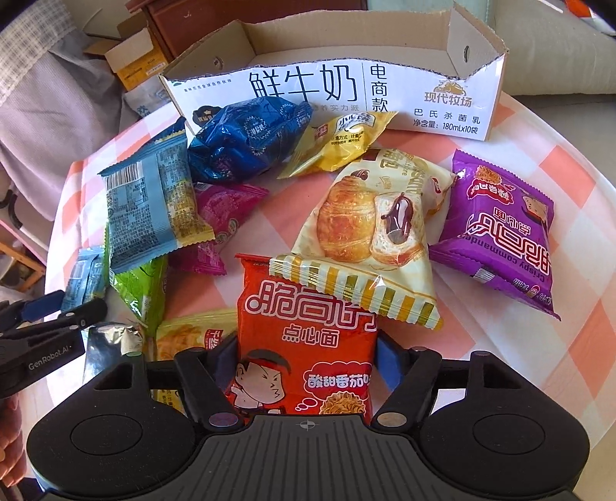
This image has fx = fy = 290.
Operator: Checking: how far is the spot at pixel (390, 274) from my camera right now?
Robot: In this image, the depth of the spot at pixel (390, 274) is roughly 4.9 inches.
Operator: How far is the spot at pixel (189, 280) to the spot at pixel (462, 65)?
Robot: The spot at pixel (462, 65) lies at a distance from the spot at pixel (189, 280) of about 13.1 inches.
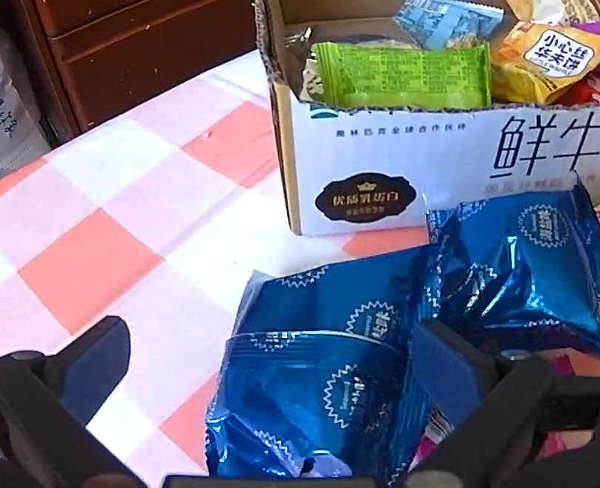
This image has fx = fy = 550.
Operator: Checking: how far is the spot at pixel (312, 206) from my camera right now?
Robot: In this image, the depth of the spot at pixel (312, 206) is roughly 9.1 inches.
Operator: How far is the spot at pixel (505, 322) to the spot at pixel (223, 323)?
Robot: The spot at pixel (223, 323) lies at a distance from the spot at pixel (505, 322) of about 4.5 inches.
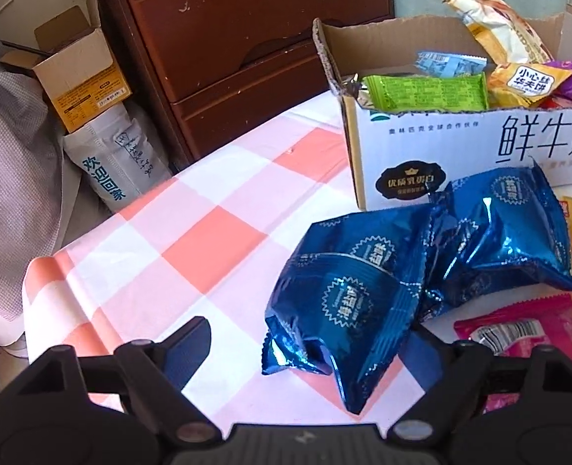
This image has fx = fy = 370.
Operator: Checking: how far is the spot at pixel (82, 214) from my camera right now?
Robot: In this image, the depth of the spot at pixel (82, 214) is roughly 23.8 inches.
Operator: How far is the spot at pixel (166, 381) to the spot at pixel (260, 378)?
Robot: The spot at pixel (260, 378) lies at a distance from the spot at pixel (166, 381) of about 4.2 inches.
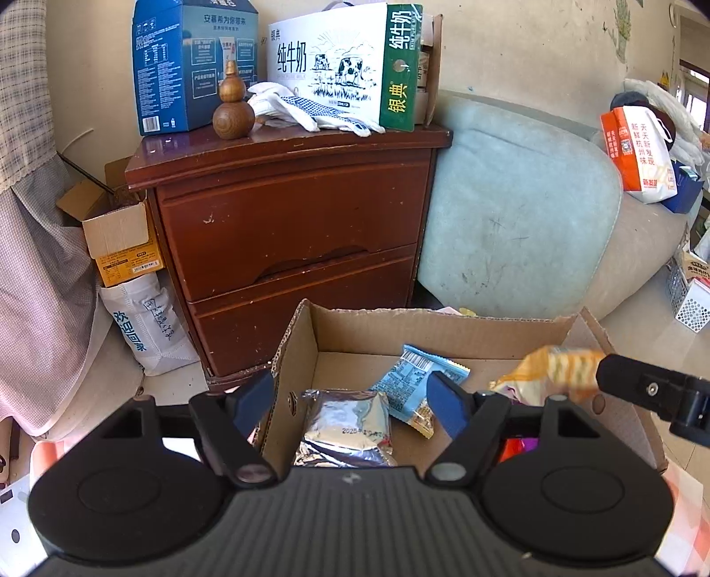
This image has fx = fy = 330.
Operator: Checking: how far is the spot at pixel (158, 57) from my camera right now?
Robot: In this image, the depth of the spot at pixel (158, 57) is roughly 14.1 inches.
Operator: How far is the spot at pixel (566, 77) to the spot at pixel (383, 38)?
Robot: The spot at pixel (383, 38) lies at a distance from the spot at pixel (566, 77) of about 47.6 inches.
